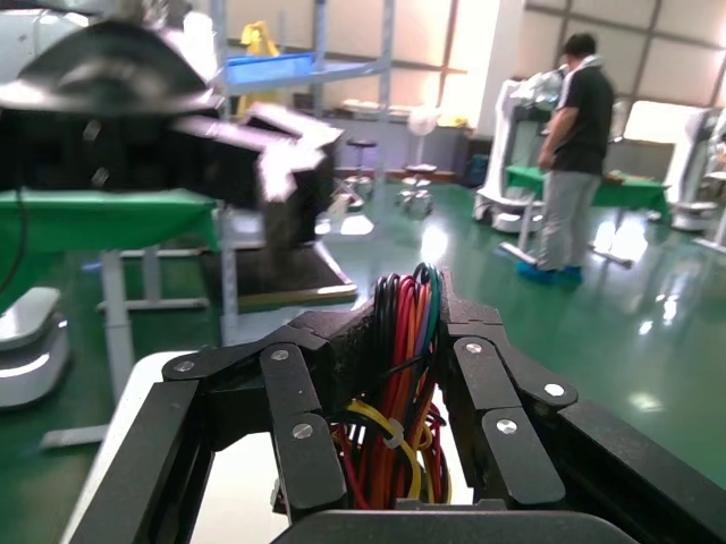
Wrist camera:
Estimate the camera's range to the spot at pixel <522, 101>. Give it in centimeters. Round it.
That's 418 centimeters.
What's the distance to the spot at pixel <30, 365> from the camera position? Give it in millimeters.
It's roughly 1704 millimeters from the lens.
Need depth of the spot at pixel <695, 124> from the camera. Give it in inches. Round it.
Close to 196 inches.
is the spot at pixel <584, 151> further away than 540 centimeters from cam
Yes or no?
no
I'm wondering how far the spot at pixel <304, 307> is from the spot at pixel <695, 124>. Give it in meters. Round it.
About 5.15 meters apart.
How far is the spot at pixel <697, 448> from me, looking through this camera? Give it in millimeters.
The depth is 1886 millimeters.
